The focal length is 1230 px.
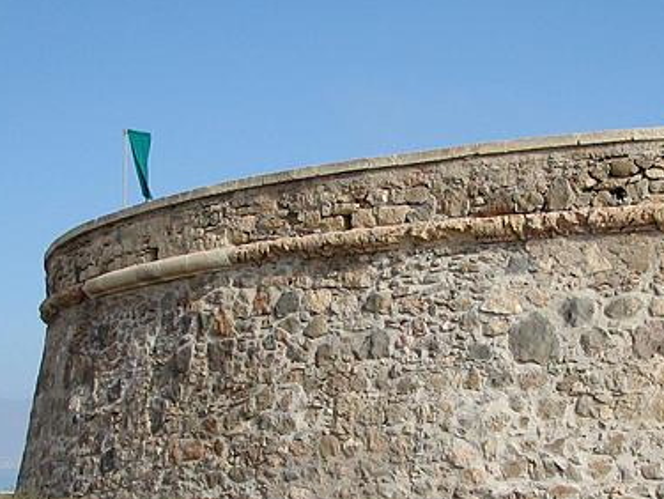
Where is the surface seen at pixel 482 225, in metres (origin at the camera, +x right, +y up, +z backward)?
(1.39, 0.22, -11.33)

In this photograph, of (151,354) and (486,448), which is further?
(151,354)

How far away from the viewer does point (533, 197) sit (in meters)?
11.3

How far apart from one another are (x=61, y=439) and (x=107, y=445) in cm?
129

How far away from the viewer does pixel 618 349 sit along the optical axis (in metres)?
10.7

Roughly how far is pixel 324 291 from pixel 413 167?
1492 mm

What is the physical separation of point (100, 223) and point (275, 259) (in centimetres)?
299

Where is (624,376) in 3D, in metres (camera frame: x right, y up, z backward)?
(2.57, -1.11, -10.64)

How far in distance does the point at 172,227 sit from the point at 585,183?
4.61 metres

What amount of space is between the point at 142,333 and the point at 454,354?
4014 mm

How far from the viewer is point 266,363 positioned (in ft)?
40.1

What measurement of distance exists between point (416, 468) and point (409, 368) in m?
0.93

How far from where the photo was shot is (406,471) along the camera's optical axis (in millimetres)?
11066

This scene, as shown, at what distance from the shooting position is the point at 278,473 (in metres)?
11.8

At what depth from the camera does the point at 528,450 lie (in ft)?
35.1

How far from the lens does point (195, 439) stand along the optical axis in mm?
12568

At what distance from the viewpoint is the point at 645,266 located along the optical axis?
1086 cm

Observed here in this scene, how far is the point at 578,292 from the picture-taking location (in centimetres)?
1099

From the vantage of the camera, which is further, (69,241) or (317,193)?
(69,241)

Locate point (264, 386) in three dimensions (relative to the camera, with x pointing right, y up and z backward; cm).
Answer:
(-67, -137, -1217)
